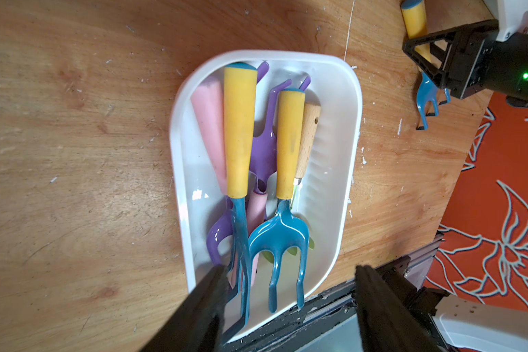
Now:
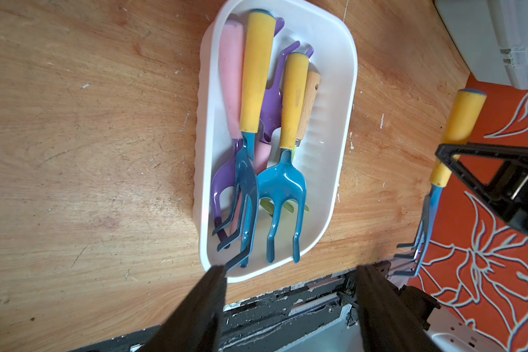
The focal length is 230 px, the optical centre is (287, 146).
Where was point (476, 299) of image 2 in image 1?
[503, 291]
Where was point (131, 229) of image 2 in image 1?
[132, 292]
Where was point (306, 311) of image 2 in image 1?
[321, 316]
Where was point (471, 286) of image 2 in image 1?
[498, 279]
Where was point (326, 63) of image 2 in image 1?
[326, 94]
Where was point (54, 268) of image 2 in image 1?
[62, 340]
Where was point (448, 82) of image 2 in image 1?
hidden
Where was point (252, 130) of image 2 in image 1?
[240, 196]
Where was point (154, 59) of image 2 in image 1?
[124, 133]
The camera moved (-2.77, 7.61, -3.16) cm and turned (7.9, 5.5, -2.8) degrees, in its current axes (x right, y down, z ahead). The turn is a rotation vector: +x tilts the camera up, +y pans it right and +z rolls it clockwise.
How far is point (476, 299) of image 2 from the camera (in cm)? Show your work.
Match in image 1: (503, 291)
Lens distortion: small, but non-square pixels can throw off triangulation
Estimated depth ≈ 63.3 cm
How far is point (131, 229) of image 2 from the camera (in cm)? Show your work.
Match in image 1: (132, 292)
Lens distortion: small, but non-square pixels can throw off triangulation
Estimated depth ≈ 21.3 cm
